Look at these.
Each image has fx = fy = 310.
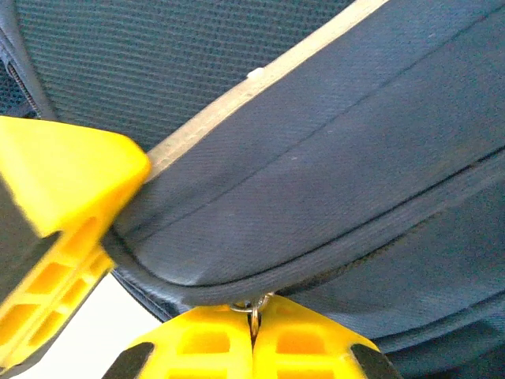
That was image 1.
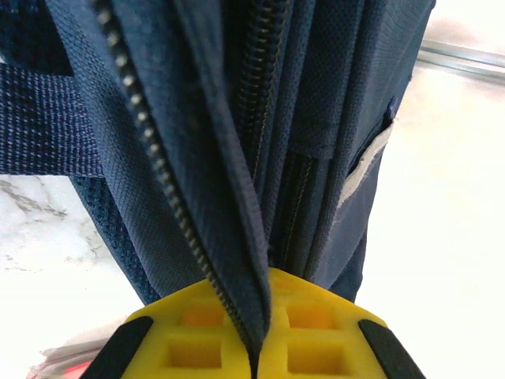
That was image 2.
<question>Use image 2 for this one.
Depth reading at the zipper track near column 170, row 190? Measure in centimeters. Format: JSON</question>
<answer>{"answer_cm": 4.8}</answer>
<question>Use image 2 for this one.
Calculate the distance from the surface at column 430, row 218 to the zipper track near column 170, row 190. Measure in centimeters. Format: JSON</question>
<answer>{"answer_cm": 57.9}</answer>
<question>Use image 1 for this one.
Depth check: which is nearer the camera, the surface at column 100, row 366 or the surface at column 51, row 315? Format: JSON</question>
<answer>{"answer": "surface at column 51, row 315"}</answer>
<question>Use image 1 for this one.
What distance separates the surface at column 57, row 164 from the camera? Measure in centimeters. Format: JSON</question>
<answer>{"answer_cm": 7.1}</answer>
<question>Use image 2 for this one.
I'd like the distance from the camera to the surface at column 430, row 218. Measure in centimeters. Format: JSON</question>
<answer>{"answer_cm": 52.7}</answer>
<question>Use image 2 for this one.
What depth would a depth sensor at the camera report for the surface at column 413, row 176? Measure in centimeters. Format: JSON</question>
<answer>{"answer_cm": 55.5}</answer>
